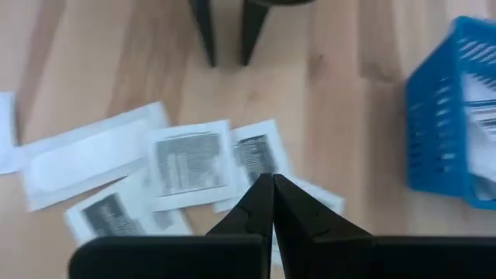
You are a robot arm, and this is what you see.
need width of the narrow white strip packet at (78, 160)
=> approximately 3.8 cm
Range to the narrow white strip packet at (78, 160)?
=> approximately 15.1 cm
